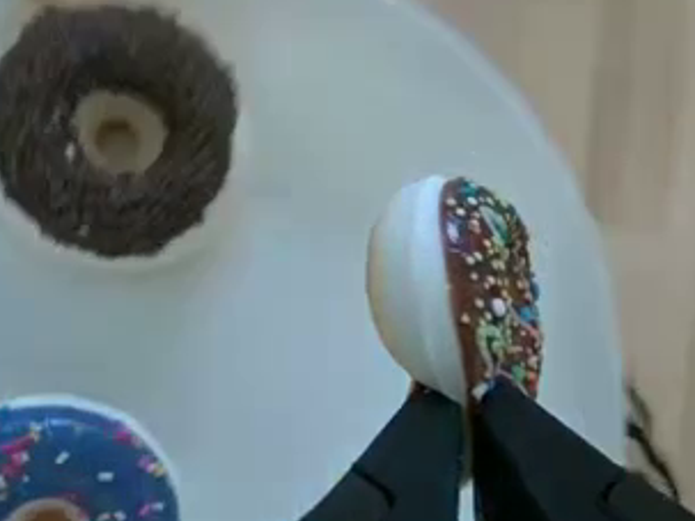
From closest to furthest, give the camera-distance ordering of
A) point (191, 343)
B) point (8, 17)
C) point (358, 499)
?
point (358, 499)
point (8, 17)
point (191, 343)

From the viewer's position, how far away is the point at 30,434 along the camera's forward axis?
132 millimetres

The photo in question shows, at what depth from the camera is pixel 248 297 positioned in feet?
0.537

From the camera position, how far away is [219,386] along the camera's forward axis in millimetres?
161

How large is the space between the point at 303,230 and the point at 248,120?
27 millimetres

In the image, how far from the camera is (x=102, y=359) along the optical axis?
0.495 feet

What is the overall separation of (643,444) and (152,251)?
0.519 ft

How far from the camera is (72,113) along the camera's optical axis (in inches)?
5.22

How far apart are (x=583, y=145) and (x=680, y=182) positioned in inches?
1.44

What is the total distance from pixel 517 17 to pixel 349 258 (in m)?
0.085

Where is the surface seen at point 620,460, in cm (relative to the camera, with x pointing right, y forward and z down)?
(6.5, 17.2, 4.7)

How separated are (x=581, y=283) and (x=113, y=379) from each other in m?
0.107

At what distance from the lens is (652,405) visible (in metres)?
0.222

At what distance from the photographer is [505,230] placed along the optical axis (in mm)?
111

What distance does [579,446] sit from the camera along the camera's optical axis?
77 millimetres

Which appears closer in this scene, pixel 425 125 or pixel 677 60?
pixel 425 125

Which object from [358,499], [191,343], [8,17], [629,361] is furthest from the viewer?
[629,361]

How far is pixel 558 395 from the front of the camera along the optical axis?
0.184 m

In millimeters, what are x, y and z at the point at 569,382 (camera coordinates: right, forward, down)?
(56, 183, 30)

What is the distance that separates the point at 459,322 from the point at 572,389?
0.320 ft

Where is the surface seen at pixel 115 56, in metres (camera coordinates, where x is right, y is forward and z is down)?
(-0.041, 0.136, -0.037)

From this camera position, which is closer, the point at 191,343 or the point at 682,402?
the point at 191,343
